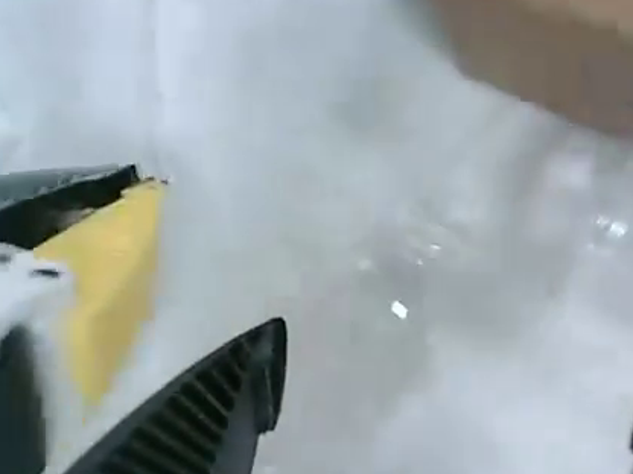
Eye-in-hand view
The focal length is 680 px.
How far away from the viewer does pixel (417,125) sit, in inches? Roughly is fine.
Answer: 8 inches
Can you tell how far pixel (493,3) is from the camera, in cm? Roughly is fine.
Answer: 14 centimetres
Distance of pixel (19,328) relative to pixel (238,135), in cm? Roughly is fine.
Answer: 12 centimetres
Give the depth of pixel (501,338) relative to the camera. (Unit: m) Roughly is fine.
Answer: 0.18 metres
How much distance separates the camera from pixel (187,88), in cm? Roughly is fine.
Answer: 24 centimetres
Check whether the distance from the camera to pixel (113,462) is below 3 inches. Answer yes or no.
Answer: no
